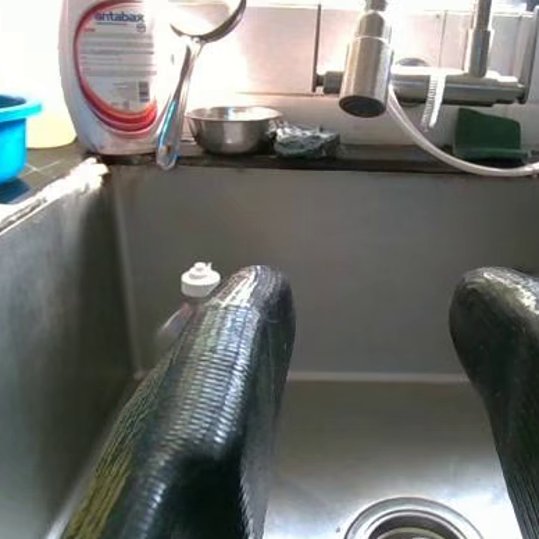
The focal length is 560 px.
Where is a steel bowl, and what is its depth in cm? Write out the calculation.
Pixel: (222, 129)
Endpoints: (191, 132), (276, 129)
Apparent size = sqrt((276 - 191)**2 + (132 - 129)**2) = 85 px
Real size ~ 7.4 cm
Distance = focal length * real size / apparent size = 560 * 7.4 / 85 = 48.8 cm
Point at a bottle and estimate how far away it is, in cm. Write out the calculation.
Pixel: (111, 39)
Endpoints: (60, 34), (164, 46)
Apparent size = sqrt((164 - 60)**2 + (46 - 34)**2) = 105 px
Real size ~ 8.1 cm
Distance = focal length * real size / apparent size = 560 * 8.1 / 105 = 43.2 cm
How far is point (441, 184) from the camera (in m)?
0.506
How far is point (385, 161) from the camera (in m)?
0.496
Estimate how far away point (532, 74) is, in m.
0.517
